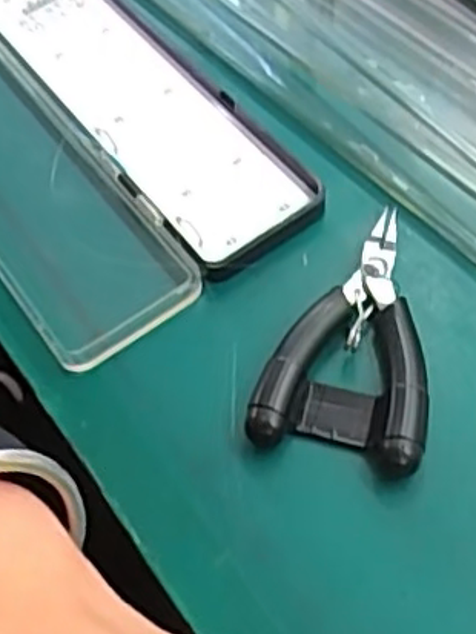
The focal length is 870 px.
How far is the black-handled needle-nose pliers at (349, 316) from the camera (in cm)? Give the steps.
Opposite edges: (386, 206), (386, 480)
True size across the view ~ 9.0 cm
Size in pixels = 480 - 206 = 274 px
Depth = focal length * true size / size in pixels = 870 * 9.0 / 274 = 28.6 cm
